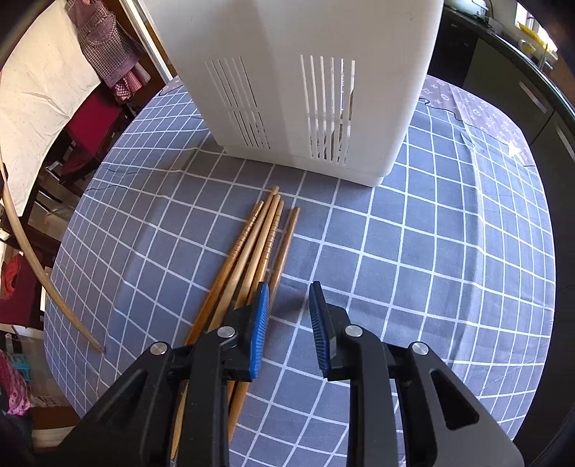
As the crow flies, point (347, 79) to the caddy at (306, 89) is 2 cm.
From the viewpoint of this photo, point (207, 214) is 16 cm away.
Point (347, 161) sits 13 cm from the camera.
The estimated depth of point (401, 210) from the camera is 14 cm.
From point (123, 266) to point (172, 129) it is 16 cm.
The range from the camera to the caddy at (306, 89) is 9 cm.
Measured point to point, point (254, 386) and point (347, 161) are 15 cm apart.
